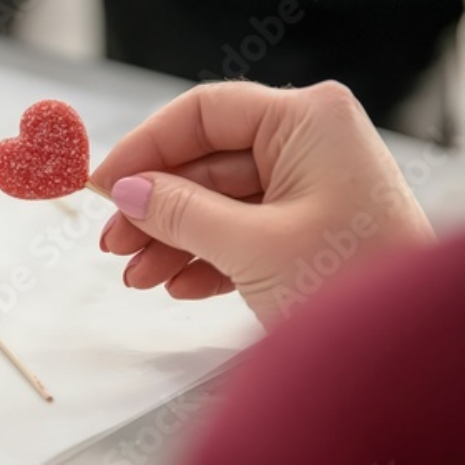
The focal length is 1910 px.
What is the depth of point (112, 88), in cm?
87.0
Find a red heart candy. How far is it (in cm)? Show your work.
Location: (44, 155)
Opposite edges: (4, 191), (80, 118)
Apparent span = √((80 − 4)² + (191 − 118)²) = 105 px
Physical span ≈ 3.6 cm
Distance from the camera = focal length × physical span ÷ apparent span = 1910 × 3.6 ÷ 105 = 65.5 cm
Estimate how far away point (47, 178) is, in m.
0.648
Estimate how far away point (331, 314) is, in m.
0.409
